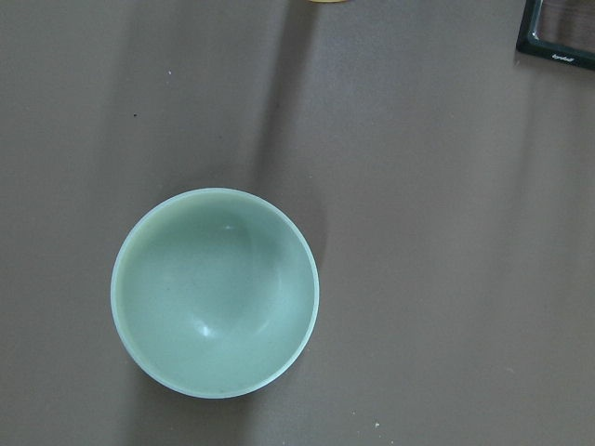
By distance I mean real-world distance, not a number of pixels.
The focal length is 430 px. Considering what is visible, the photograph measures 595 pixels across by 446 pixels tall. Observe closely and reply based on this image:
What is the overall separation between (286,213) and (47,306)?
202 mm

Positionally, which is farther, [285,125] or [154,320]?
[285,125]

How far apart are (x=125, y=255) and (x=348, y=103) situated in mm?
200

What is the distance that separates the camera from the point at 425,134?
0.338 metres

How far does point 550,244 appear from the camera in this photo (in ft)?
1.094

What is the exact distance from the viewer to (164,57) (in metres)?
0.344

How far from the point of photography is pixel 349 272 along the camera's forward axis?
336 millimetres

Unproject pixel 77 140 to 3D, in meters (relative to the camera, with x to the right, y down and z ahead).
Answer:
(-0.176, -0.064, 0.342)

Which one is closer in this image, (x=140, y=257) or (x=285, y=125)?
(x=140, y=257)

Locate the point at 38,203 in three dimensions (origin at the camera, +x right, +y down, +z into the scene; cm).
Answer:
(-20.6, -1.4, 34.0)

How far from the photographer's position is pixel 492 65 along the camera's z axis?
1.115 ft

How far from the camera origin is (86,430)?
0.333 meters

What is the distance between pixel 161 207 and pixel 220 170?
0.230ft

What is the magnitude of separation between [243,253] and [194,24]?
18.7 centimetres

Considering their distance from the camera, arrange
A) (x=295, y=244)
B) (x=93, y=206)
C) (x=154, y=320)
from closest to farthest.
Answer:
(x=295, y=244), (x=154, y=320), (x=93, y=206)

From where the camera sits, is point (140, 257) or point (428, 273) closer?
point (140, 257)

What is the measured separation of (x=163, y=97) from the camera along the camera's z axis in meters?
0.343

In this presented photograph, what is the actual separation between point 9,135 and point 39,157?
3.1 centimetres

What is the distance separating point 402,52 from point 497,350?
24.5 cm

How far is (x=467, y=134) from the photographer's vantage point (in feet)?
1.108

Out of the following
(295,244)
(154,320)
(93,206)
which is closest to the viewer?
(295,244)

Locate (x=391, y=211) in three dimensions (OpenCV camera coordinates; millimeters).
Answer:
(73, -8, 337)

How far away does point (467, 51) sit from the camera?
34.0cm
